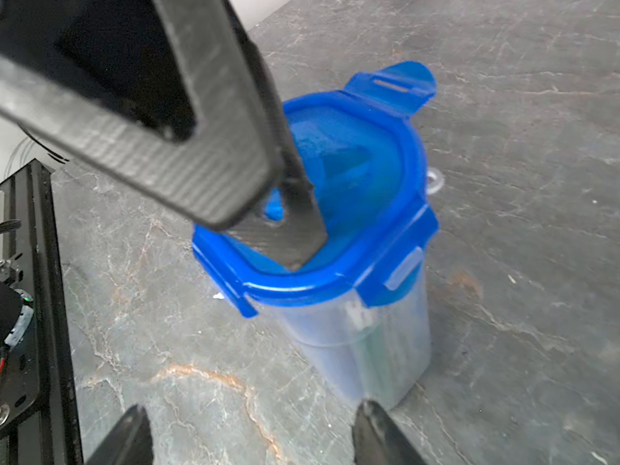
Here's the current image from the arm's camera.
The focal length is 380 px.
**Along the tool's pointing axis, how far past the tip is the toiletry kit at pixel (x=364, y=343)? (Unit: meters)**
0.055 meters

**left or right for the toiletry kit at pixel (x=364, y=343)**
right

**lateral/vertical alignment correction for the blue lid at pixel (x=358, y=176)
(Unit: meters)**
right by 0.035 meters, up by 0.036 meters

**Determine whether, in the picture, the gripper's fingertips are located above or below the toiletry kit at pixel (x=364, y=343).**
below

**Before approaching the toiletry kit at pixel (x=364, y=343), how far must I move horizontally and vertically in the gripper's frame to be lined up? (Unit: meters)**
right by 0.044 meters, down by 0.031 meters

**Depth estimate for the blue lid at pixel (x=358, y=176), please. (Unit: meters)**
0.132 meters

